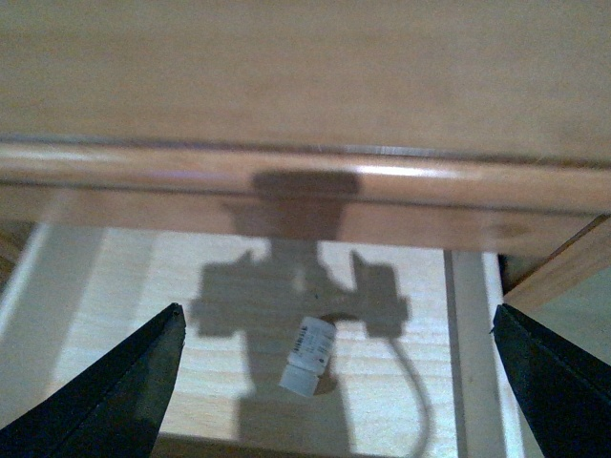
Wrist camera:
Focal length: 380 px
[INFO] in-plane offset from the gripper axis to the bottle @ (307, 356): Left by 7 mm, then down by 168 mm.
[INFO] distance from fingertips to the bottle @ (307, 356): 218 mm.
